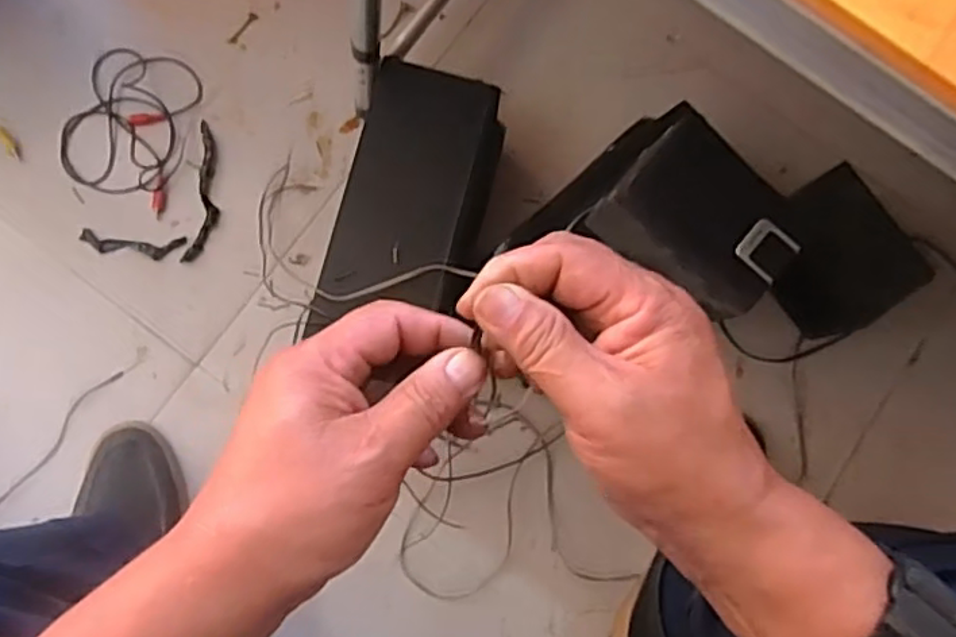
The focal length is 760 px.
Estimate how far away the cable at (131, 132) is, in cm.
80.8
